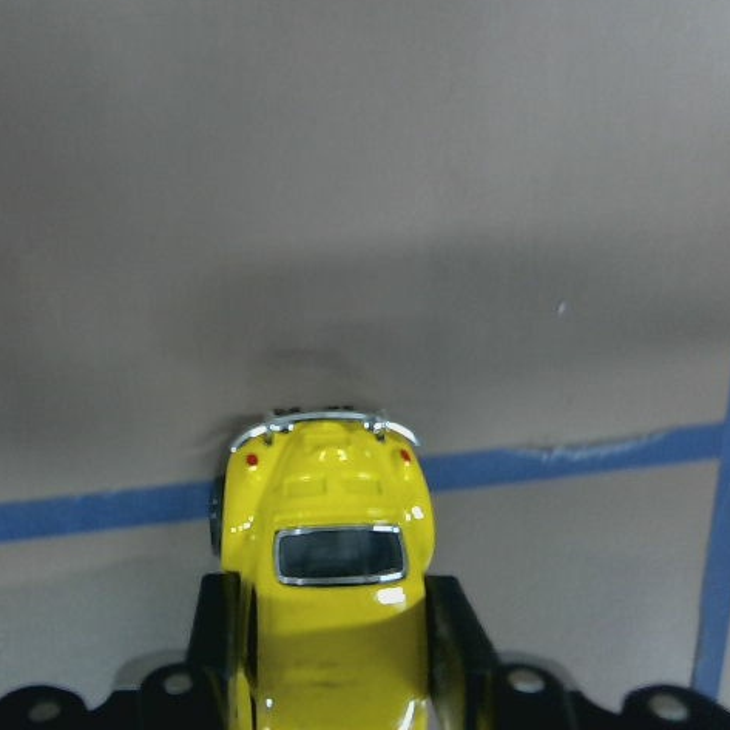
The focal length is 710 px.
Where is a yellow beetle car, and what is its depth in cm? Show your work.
Pixel: (323, 522)
Edge pixels: (223, 569), (426, 569)
Span in pixels = 426 - 223 = 203 px
Physical span ≈ 4.1 cm
Distance from the camera = focal length · physical span / span in pixels = 710 · 4.1 / 203 = 14.3 cm
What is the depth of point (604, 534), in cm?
18.8
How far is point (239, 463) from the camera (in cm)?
15.3
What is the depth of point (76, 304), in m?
0.15
